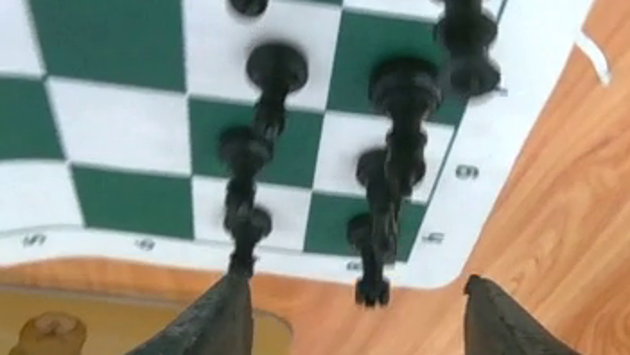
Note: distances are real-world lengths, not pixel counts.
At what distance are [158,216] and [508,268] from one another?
0.123m

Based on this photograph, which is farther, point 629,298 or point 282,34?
point 629,298

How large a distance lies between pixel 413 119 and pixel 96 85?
0.085 metres

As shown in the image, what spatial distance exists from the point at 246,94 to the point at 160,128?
0.030 m

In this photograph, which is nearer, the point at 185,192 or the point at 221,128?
the point at 221,128

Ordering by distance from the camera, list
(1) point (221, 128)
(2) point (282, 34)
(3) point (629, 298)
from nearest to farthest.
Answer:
(2) point (282, 34)
(1) point (221, 128)
(3) point (629, 298)

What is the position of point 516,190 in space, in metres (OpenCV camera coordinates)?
(0.063, 0.004, 0.238)

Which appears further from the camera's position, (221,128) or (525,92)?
(221,128)

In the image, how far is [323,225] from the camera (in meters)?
0.257

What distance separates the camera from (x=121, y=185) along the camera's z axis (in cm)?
24.7

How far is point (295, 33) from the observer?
191 mm

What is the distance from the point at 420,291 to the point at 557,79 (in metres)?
0.120

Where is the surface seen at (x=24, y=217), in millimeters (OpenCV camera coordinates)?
(-95, 14, 262)

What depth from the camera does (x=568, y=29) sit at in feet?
0.598

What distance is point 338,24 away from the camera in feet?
0.613

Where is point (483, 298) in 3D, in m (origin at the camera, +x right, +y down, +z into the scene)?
(0.028, 0.020, 0.129)

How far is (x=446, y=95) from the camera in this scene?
8.05 inches

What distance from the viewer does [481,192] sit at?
238 millimetres

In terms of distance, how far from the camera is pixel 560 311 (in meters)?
0.299

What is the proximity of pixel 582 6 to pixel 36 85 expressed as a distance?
141mm

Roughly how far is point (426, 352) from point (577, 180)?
135mm

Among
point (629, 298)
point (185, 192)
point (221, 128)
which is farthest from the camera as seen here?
point (629, 298)

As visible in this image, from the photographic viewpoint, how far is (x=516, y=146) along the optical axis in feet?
0.716
